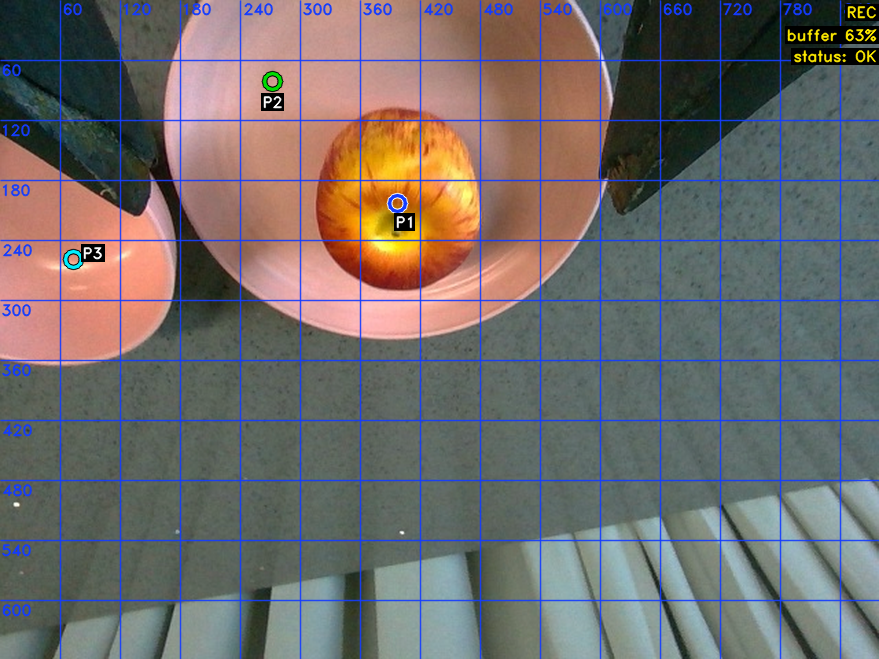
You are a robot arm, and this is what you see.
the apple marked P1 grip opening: 64 millimeters
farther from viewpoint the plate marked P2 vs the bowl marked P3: the bowl
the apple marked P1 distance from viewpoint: 206 millimeters
